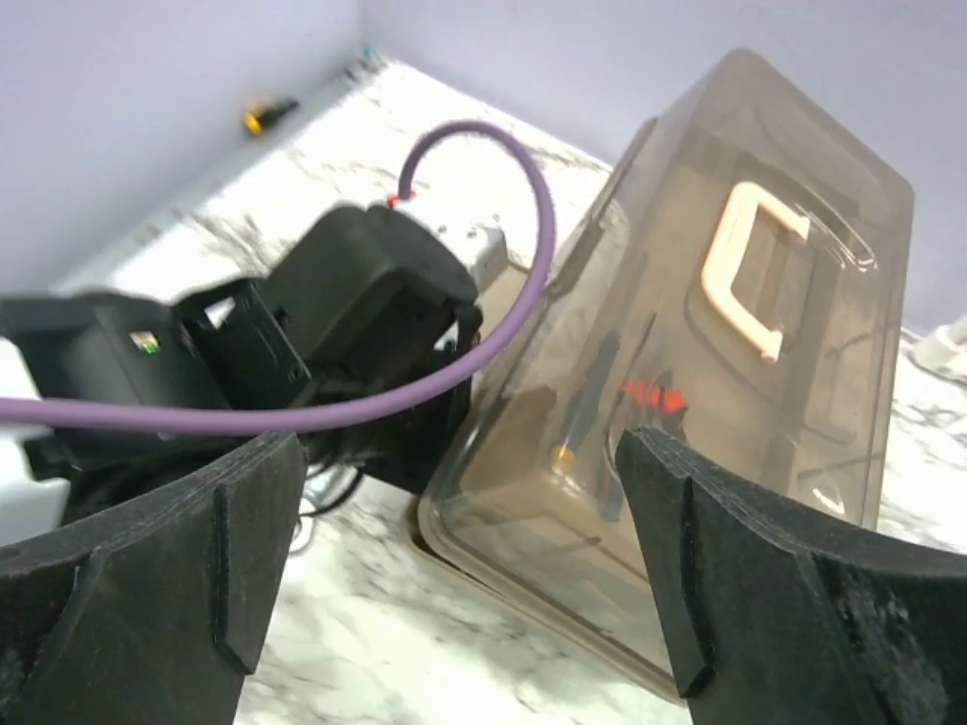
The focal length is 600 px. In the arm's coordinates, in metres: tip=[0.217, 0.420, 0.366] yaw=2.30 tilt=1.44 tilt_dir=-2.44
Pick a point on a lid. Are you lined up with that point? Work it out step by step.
Lid: at (722, 301)
Going straight down, the gripper lands at: (418, 641)
Error right in the image ≈ 0.145 m
Error up in the image ≈ 0.131 m
Image right, in the arm's axes = (cos(yaw), sin(yaw)) = (cos(2.30), sin(2.30)) = (-0.666, 0.746)
Image up, in the arm's axes = (-sin(yaw), cos(yaw)) = (-0.746, -0.666)
Move = error right * image right + error up * image up = 0.145 * (-0.666, 0.746) + 0.131 * (-0.746, -0.666) = (-0.194, 0.021) m
Target = tip + move = (0.217, 0.420) + (-0.194, 0.021) = (0.023, 0.441) m
Length of the move = sqrt((-0.194)^2 + 0.021^2) = 0.195 m
Lined up (within 0.02 m)? 0.195 >= 0.02, so no
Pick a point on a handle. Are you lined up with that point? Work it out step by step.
Handle: at (733, 233)
Going straight down, the gripper lands at: (418, 641)
Error right in the image ≈ 0.162 m
Error up in the image ≈ 0.180 m
Image right, in the arm's axes = (cos(yaw), sin(yaw)) = (cos(2.30), sin(2.30)) = (-0.666, 0.746)
Image up, in the arm's axes = (-sin(yaw), cos(yaw)) = (-0.746, -0.666)
Move = error right * image right + error up * image up = 0.162 * (-0.666, 0.746) + 0.180 * (-0.746, -0.666) = (-0.242, 0.001) m
Target = tip + move = (0.217, 0.420) + (-0.242, 0.001) = (-0.025, 0.421) m
Length of the move = sqrt((-0.242)^2 + 0.001^2) = 0.242 m
Lined up (within 0.02 m)? 0.242 >= 0.02, so no
